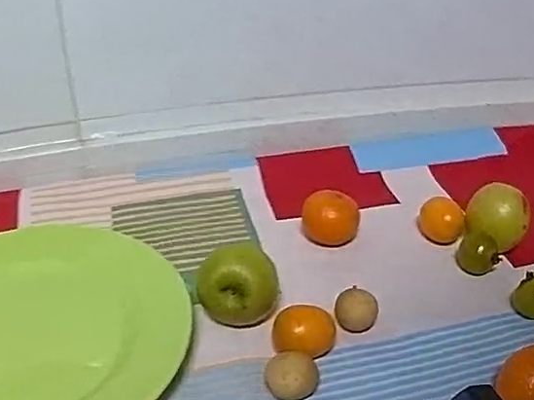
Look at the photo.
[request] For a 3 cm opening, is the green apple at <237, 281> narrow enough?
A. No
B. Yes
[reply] A. No
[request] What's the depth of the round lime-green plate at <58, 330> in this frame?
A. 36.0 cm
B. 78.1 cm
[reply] A. 36.0 cm
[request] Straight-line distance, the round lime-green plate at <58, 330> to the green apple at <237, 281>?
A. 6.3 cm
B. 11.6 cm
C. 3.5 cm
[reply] B. 11.6 cm
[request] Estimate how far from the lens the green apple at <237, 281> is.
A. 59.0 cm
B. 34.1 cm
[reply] B. 34.1 cm
